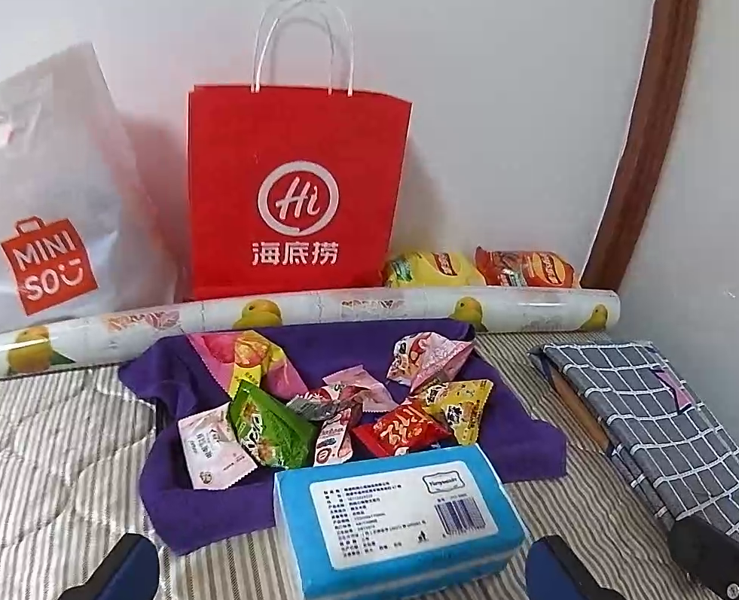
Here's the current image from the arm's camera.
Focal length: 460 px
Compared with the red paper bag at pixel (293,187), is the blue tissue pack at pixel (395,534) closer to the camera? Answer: yes
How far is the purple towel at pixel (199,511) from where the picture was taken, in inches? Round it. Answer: 11 in, roughly.
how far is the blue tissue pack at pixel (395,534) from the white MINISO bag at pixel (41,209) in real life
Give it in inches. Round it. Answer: About 17 in.
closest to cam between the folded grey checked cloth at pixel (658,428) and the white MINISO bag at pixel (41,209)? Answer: Going with the white MINISO bag.
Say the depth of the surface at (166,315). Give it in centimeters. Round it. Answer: Approximately 44 cm.
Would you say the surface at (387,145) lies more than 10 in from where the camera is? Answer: yes
